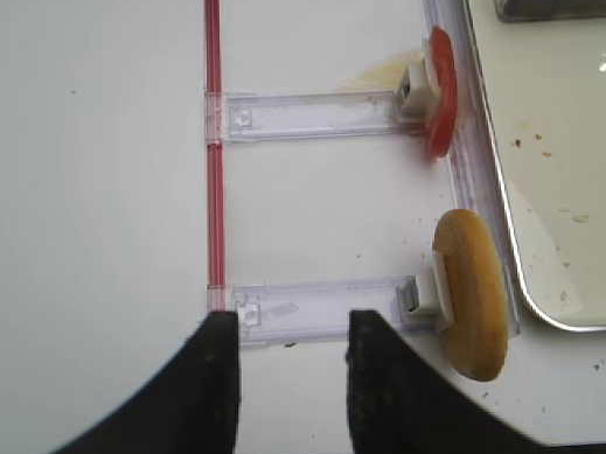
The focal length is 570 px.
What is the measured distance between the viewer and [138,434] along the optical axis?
7.2cm

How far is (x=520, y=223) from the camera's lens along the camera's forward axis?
1.253ft

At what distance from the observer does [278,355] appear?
351 millimetres

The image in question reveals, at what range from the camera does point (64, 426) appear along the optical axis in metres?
0.335

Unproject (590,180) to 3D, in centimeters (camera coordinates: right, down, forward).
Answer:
(19.3, -3.2, 39.2)

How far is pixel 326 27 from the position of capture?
430 millimetres

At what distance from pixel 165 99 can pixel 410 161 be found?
0.179 metres

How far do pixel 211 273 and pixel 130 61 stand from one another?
0.174 metres

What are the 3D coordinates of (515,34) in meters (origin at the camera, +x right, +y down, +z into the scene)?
(0.158, -0.143, 0.430)

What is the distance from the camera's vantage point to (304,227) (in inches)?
14.91

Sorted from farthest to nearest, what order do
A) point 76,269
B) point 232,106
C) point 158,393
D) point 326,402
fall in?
point 232,106 → point 76,269 → point 326,402 → point 158,393

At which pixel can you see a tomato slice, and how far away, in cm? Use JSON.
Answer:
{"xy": [446, 95], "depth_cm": 34.8}

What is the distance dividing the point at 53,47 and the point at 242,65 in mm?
140

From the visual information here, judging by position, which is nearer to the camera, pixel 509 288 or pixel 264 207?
pixel 509 288

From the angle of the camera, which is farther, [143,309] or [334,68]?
[334,68]

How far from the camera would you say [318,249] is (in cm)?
37.4

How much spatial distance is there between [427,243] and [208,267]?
144mm

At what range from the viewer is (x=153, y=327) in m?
0.355
